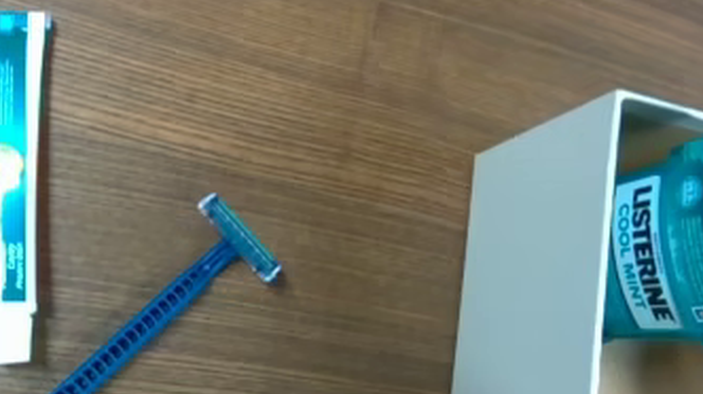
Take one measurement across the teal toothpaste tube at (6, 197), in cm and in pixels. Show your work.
Real size ≈ 14.2 cm
Edge pixels: (6, 11), (6, 363)
Size in the image = 363 - 11 = 352 px
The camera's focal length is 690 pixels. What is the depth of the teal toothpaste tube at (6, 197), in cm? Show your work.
Distance from the camera = focal length * real size / size in the image = 690 * 14.2 / 352 = 27.8 cm
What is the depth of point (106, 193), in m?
0.289
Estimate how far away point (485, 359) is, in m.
0.296
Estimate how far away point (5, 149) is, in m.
0.265
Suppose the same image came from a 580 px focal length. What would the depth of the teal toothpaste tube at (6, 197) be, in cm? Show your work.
Distance from the camera = focal length * real size / size in the image = 580 * 14.2 / 352 = 23.4 cm
